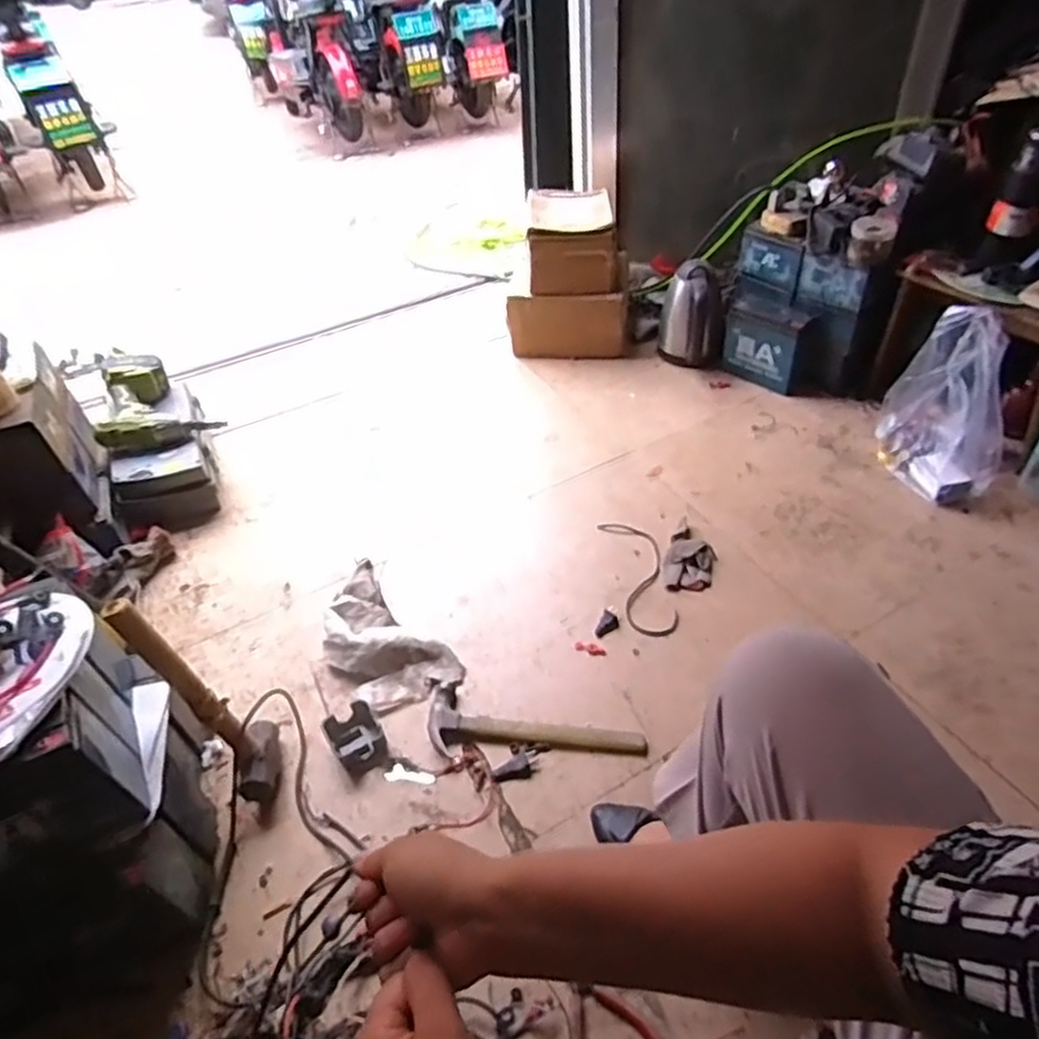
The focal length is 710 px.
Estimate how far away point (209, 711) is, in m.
0.871
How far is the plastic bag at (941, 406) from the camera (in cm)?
133.2
